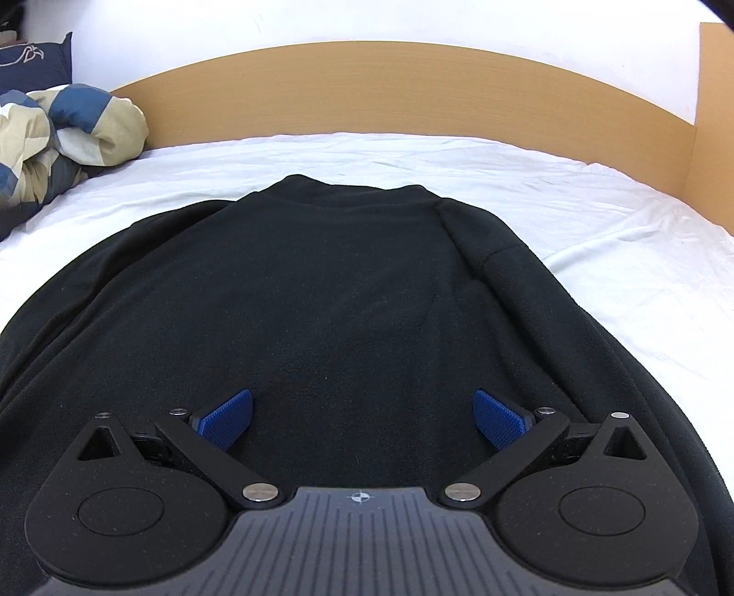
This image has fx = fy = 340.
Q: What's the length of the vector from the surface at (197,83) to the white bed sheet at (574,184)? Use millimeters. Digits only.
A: 857
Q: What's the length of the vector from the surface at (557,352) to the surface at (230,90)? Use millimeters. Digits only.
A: 835
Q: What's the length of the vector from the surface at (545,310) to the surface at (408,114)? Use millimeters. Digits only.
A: 614
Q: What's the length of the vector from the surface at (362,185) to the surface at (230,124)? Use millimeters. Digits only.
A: 525
